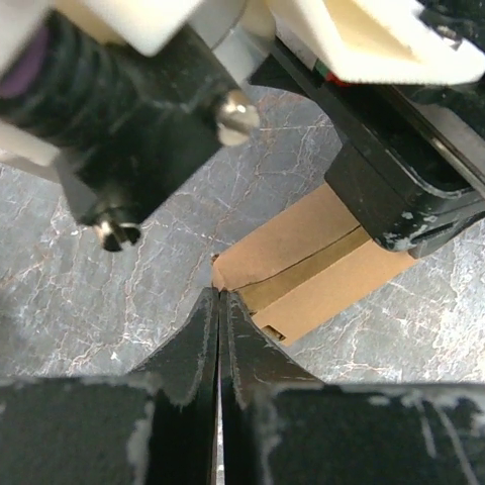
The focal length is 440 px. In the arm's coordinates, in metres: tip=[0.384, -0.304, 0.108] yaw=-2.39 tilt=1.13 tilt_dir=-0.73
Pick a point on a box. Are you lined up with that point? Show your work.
Box: at (306, 265)
Where the gripper would land if lowered vertically: (220, 298)
Error right in the picture ≈ 0.029 m
Error up in the picture ≈ 0.009 m
Picture right, in the arm's axes = (cos(yaw), sin(yaw)) = (cos(-2.39), sin(-2.39)) = (-0.731, -0.683)
Picture up, in the arm's axes = (-sin(yaw), cos(yaw)) = (0.683, -0.731)
Move = error right × picture right + error up × picture up = 0.029 × (-0.731, -0.683) + 0.009 × (0.683, -0.731) = (-0.015, -0.026) m
Goal = tip + move = (0.384, -0.304) + (-0.015, -0.026) = (0.369, -0.330) m
Length of the move = √((-0.015)² + (-0.026)²) = 0.030 m
Lined up (within 0.02 m)? 0.030 ≥ 0.02, so no
